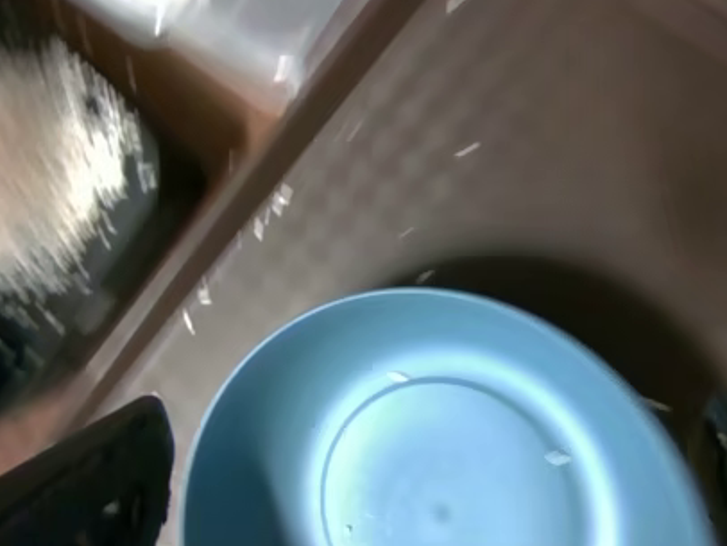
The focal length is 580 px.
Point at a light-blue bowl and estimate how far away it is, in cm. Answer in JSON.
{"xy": [419, 432], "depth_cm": 26.2}
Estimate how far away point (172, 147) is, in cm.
31.1
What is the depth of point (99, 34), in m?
0.33
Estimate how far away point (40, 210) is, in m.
0.33
